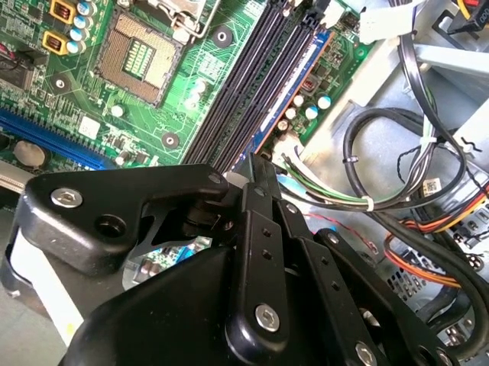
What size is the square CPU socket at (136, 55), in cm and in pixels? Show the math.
Actual span ≈ 4.1 cm
Opposite edges: (120, 87), (152, 28)
Span in the image = √((152 - 120)² + (87 - 28)²) = 67 px
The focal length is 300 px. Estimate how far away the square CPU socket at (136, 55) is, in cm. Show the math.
Depth = focal length × actual span / span in the image = 300 × 4.1 / 67 = 18.4 cm
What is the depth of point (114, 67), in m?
0.18
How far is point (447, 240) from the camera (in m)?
0.20
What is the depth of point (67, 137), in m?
0.21
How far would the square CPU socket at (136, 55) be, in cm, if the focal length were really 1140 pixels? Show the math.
Depth = focal length × actual span / span in the image = 1140 × 4.1 / 67 = 69.8 cm
